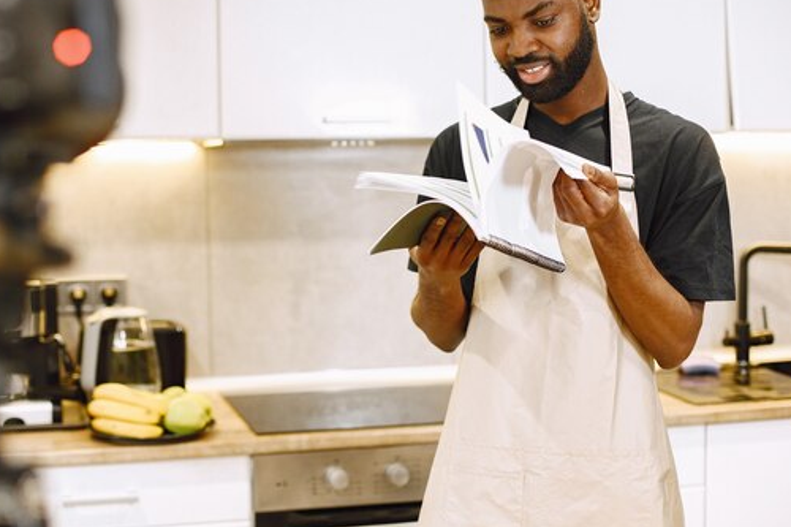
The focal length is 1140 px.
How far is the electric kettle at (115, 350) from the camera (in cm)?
242.4
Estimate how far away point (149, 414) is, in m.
2.184
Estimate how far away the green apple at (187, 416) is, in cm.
217.0
